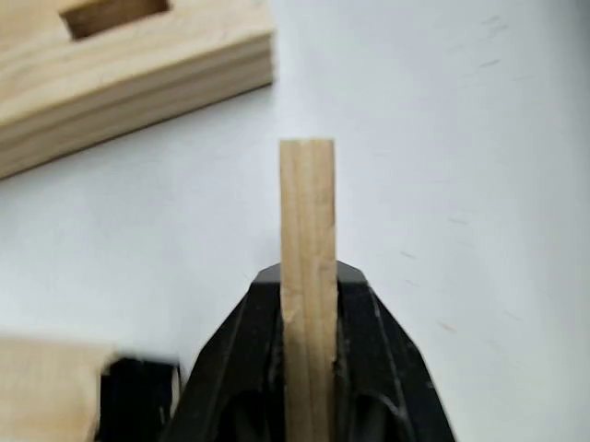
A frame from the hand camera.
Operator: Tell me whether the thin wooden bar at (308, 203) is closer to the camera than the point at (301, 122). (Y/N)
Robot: Y
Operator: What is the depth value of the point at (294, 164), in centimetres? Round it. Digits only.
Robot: 6
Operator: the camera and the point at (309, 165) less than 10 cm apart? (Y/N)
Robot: Y
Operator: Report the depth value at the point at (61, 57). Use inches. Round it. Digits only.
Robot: 4
